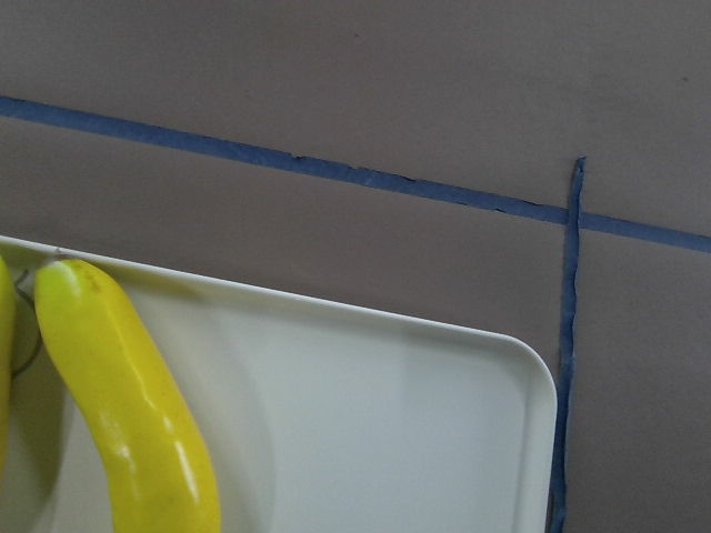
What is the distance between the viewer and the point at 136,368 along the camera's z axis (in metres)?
0.208

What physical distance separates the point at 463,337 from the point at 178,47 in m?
0.213

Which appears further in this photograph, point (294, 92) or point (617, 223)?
point (617, 223)

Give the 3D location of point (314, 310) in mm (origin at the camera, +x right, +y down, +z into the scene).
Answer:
(-21, 20, 259)

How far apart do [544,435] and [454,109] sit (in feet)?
0.615

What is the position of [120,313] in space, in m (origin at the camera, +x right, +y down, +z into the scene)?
(-0.098, 0.018, 0.215)

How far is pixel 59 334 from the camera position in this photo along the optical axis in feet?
0.671

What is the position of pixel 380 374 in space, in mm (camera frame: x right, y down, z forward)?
(12, 54, 264)

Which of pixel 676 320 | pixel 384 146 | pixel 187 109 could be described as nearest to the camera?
pixel 187 109

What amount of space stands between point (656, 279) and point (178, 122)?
28.7cm

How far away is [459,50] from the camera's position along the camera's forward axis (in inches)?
12.04

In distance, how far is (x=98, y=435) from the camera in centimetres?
20.1

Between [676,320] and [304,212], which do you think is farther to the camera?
[676,320]

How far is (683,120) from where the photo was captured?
13.14 inches

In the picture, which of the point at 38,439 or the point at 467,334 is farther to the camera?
the point at 467,334

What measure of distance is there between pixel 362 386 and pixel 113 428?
0.115 m

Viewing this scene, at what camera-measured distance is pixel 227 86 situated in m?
0.273

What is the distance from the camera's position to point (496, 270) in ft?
0.947

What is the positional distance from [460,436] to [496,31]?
0.780ft

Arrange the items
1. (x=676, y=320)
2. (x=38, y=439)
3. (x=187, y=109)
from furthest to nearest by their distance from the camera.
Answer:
1. (x=676, y=320)
2. (x=187, y=109)
3. (x=38, y=439)

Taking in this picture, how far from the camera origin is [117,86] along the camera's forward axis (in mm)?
261

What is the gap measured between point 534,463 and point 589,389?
0.177 ft

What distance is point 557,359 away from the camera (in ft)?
0.946
